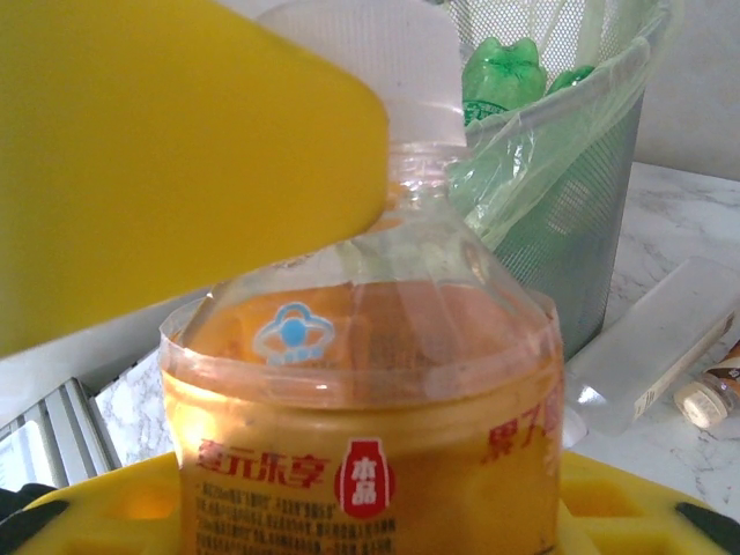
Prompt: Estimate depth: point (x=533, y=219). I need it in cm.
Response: The camera is 27.0 cm from point (x=533, y=219).

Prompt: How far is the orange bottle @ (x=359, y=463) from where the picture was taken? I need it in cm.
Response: Maybe 4.4 cm.

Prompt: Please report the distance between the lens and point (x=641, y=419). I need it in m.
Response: Maybe 0.370 m.

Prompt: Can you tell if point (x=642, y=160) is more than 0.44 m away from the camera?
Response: yes

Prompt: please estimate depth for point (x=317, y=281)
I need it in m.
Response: Close to 0.054 m.

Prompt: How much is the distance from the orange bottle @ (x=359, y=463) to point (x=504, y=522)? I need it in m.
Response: Somewhere around 0.019 m.

